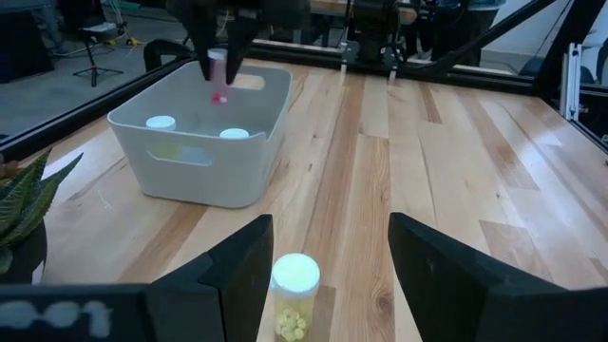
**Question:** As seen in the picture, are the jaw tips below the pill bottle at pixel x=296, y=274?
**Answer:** No.

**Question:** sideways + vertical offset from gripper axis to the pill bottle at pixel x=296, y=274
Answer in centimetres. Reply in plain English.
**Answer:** To center the pill bottle at pixel x=296, y=274 on the tool axis, the gripper moves 1.6 cm to the left and 6.1 cm down.

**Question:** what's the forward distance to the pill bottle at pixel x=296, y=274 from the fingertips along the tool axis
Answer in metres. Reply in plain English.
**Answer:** Along the gripper's pointing direction, the pill bottle at pixel x=296, y=274 lies ahead of the fingertips by 0.054 m.

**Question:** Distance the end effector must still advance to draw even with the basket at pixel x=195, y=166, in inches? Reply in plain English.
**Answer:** The fingertips would draw even with the basket at pixel x=195, y=166 after a forward move of 6.3 in.

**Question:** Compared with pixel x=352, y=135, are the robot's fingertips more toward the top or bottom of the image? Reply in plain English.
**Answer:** The robot's fingertips are closer to the bottom edge than pixel x=352, y=135.

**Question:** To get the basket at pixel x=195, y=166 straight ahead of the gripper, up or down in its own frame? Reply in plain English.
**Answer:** To aim directly at the basket at pixel x=195, y=166, the end effector must shift, in its own frame, down.

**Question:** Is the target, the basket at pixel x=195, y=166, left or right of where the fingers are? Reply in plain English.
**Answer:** Relative to the end effector, the basket at pixel x=195, y=166 falls on the left.

